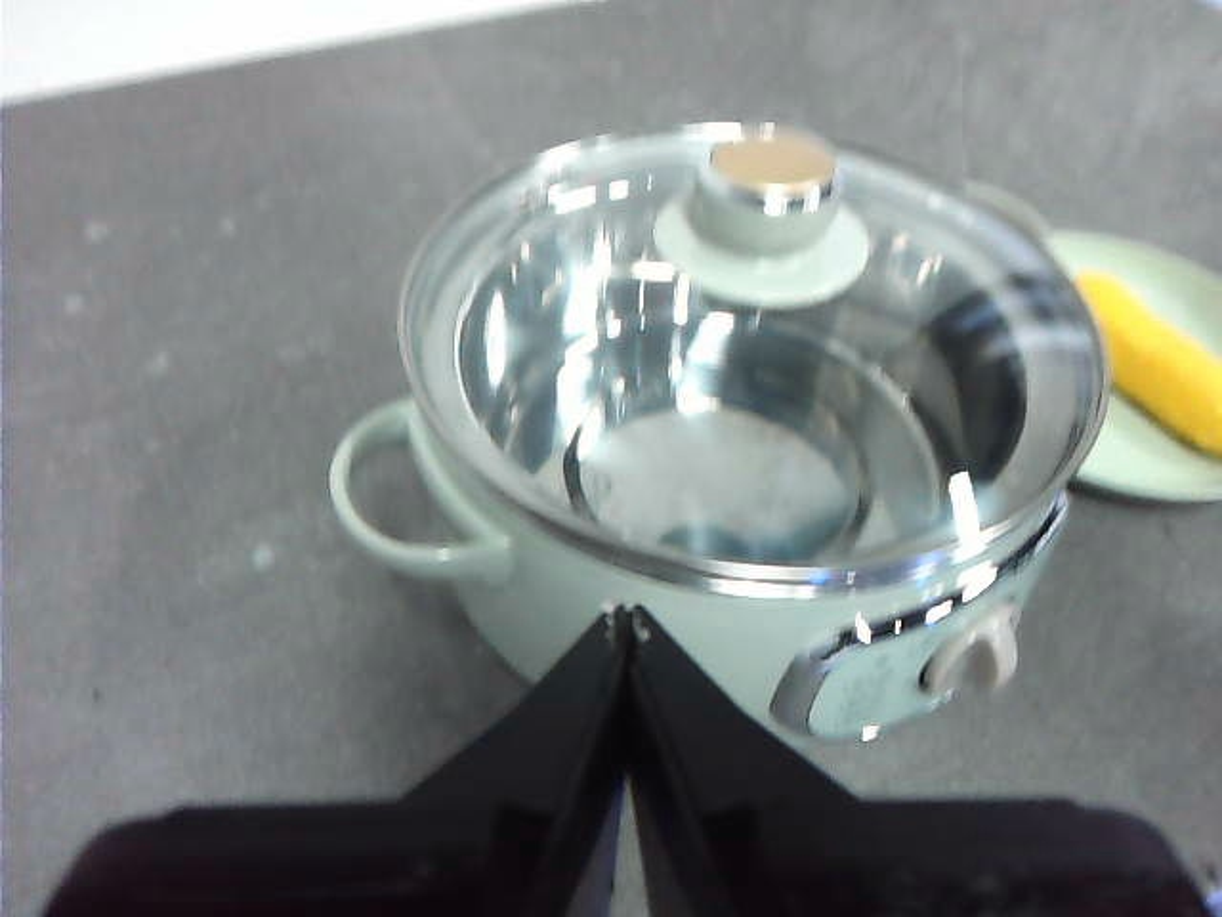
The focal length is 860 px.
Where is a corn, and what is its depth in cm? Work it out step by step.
Location: (1165, 371)
Edge pixels: (1127, 396), (1177, 329)
Span in pixels = √((1177 − 1127)² + (396 − 329)²) = 84 px
Real span ≈ 4.4 cm
Depth = focal length × real span ÷ span in pixels = 860 × 4.4 ÷ 84 = 45.0 cm
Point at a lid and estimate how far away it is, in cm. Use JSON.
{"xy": [816, 419], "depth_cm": 38.2}
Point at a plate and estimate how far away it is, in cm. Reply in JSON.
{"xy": [1135, 459], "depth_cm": 44.8}
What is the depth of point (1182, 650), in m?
0.38
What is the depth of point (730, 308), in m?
0.27
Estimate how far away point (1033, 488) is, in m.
0.26
